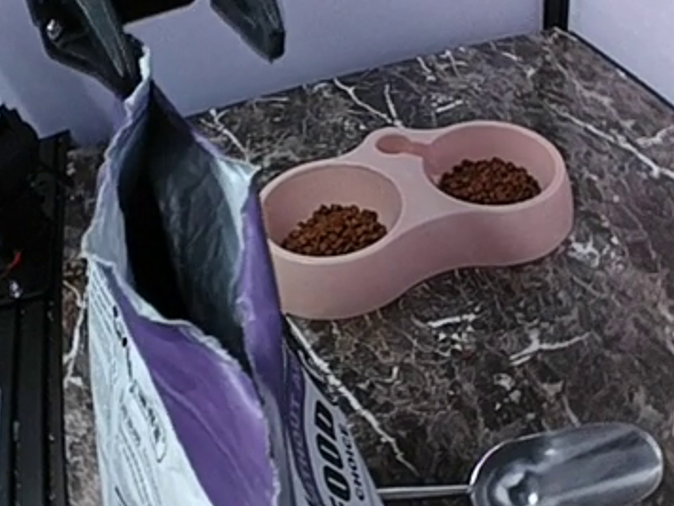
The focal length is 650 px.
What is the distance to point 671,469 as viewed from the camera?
392 mm

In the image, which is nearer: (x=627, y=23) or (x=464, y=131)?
(x=464, y=131)

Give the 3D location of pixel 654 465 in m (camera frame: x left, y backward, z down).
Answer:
(-0.185, -0.334, 0.122)

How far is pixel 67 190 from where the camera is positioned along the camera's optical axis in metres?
0.697

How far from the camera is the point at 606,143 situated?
0.659 meters

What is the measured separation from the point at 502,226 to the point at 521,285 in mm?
51

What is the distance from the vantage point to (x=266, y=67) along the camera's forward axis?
0.819 meters

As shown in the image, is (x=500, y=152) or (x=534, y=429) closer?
(x=534, y=429)

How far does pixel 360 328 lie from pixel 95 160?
0.421 m

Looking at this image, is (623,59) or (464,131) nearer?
(464,131)

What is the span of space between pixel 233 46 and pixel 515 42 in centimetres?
38.6

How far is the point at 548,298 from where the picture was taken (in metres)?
0.515

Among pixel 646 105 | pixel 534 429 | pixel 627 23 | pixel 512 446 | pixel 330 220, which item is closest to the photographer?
pixel 512 446

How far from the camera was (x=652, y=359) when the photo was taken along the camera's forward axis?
18.03 inches

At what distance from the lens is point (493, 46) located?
0.839m

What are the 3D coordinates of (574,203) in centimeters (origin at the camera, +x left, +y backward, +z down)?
(-22.9, -59.6, -4.6)

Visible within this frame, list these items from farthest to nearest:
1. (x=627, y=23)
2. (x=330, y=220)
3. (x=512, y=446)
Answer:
(x=627, y=23)
(x=330, y=220)
(x=512, y=446)

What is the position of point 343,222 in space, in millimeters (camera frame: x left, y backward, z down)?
(-6, -595, -28)

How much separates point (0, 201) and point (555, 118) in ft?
1.956

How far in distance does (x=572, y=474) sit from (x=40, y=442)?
38.3cm

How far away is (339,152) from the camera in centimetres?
69.3

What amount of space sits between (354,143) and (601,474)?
0.455 meters

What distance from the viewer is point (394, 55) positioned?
0.881 metres
